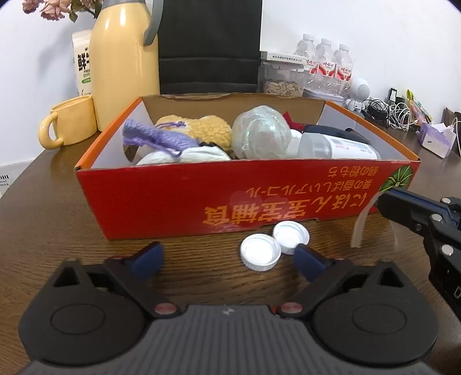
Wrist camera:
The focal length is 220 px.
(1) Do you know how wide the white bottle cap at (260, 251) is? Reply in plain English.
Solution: 3.0 cm
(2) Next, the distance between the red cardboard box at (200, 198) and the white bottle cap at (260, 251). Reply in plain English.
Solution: My estimate is 5.8 cm.
